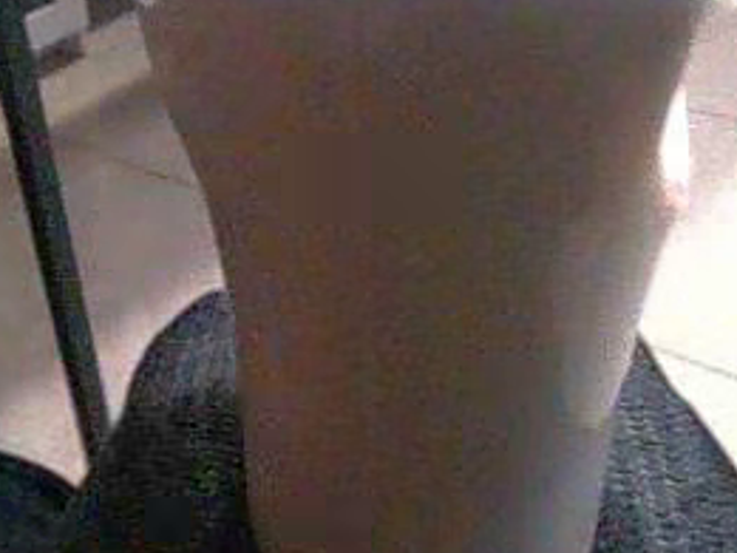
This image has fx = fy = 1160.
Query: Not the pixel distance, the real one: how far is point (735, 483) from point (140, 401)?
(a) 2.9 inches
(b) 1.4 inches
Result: (b) 1.4 inches
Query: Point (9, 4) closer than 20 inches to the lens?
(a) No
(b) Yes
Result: (a) No
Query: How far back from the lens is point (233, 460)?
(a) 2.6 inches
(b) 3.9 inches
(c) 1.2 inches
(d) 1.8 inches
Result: (a) 2.6 inches
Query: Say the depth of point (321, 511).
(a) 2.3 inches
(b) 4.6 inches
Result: (a) 2.3 inches
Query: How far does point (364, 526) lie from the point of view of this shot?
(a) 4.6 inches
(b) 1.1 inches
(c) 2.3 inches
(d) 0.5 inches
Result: (c) 2.3 inches
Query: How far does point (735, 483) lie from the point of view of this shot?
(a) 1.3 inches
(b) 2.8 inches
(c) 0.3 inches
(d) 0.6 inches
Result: (b) 2.8 inches
